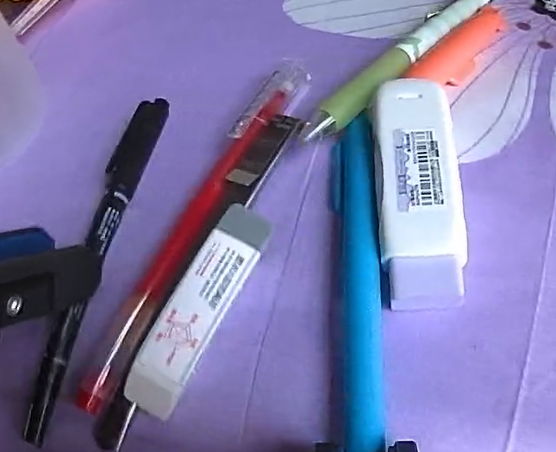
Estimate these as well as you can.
> Depth estimate for the white correction tape at (418, 180), please.
0.149 metres
> Which has the larger depth value, the blue pen at (358, 292) or the green pen at (411, 54)?
the green pen
> Please tell me whether the white eraser at (194, 318) or the red pen at (203, 213) is farther from the camera.
the red pen
> How far is the black marker at (101, 231) from where the picture was taken?
0.187 metres
> Am I right that the orange highlighter at (467, 45) is closer to the camera than the spot at pixel (278, 323), or not?
nope
> depth from camera for the spot at pixel (33, 270)
0.146 metres
